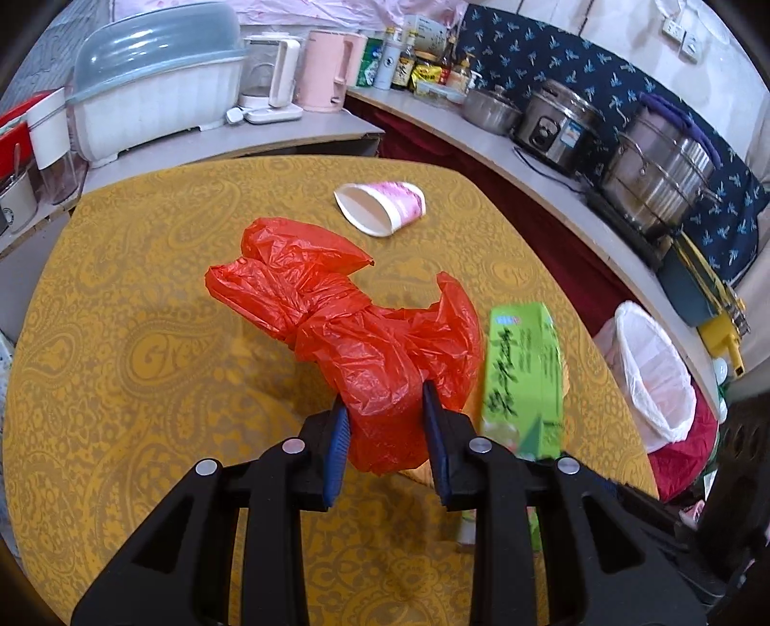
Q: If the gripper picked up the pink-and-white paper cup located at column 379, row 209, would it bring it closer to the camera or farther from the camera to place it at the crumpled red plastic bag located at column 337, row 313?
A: Closer
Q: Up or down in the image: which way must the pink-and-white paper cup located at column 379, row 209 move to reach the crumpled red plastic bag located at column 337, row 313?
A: Down
